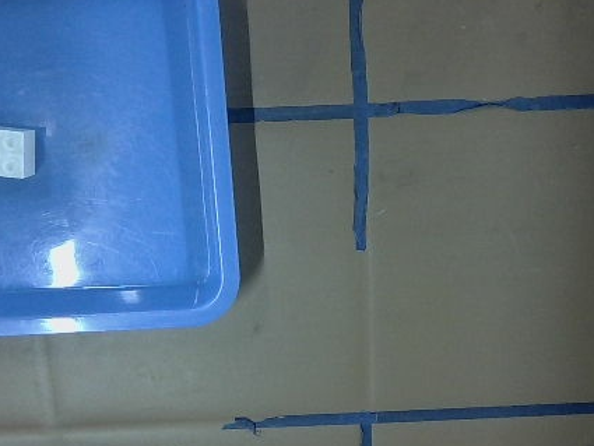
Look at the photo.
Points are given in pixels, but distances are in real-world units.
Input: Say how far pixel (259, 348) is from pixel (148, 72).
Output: roughly 21.7 centimeters
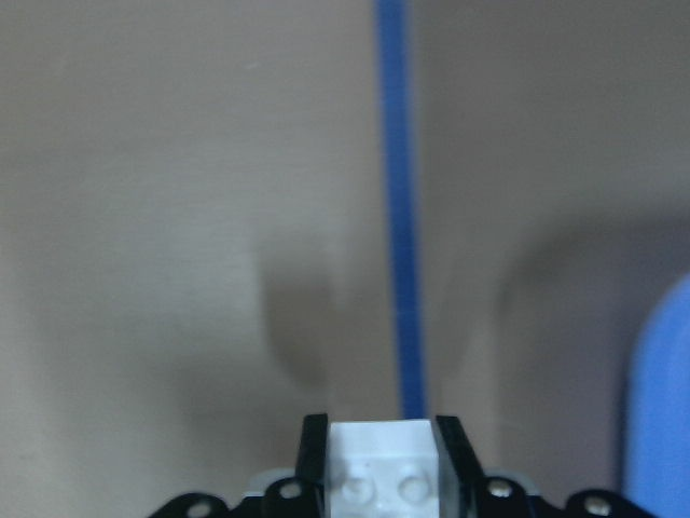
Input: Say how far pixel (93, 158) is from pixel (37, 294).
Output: roughly 5.4 centimeters
